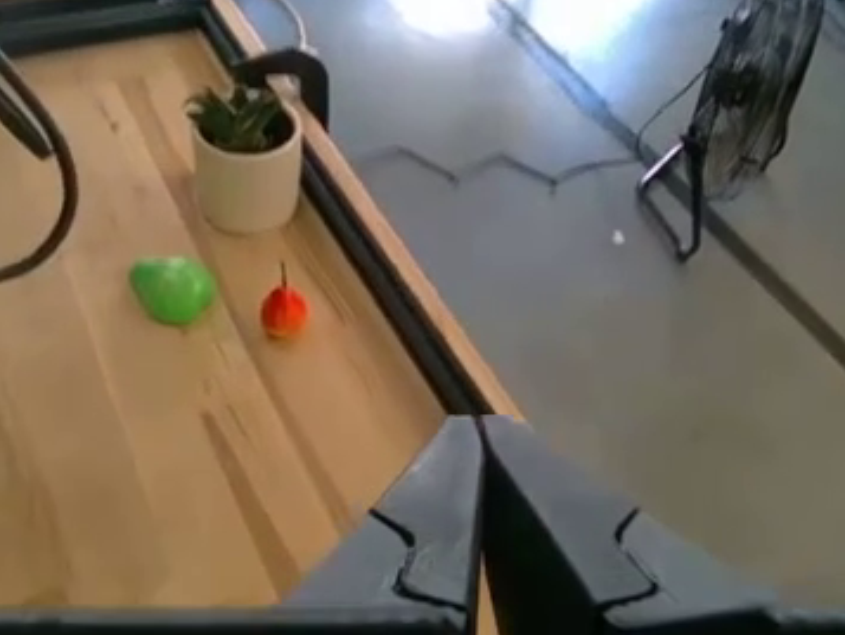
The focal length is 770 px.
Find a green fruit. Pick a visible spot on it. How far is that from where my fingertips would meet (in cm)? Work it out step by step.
Where the fingertips would meet: at (488, 443), depth ~ 10.9 cm
Green fruit: at (173, 290), depth ~ 50.1 cm
Ahead = object depth - fingertip depth = 50.1 - 10.9 = 39.2 cm
Right of the fingertips ~ -16.8 cm
Down from the fingertips ~ -3.3 cm
Distance = sqrt(ahead**2 + right**2 + down**2) = sqrt(39.2**2 + (-16.8)**2 + (-3.3)**2) = 42.8 cm
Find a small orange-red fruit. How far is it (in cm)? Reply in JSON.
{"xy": [287, 311], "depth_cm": 49.7}
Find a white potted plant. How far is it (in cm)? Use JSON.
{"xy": [249, 152], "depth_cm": 53.2}
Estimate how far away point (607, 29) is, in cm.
258.3
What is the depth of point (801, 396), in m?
1.677
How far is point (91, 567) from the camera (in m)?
0.399
